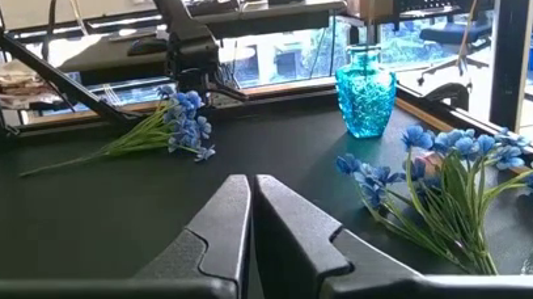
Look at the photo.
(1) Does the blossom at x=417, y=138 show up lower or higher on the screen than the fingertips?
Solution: In the 2D image, the blossom at x=417, y=138 appears higher than the fingertips.
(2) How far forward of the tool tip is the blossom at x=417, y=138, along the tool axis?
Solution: I'd say 312 millimeters.
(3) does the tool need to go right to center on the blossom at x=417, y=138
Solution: yes
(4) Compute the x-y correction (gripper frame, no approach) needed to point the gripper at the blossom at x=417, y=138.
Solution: The gripper should go 200 millimeters to the right and 117 millimeters down.
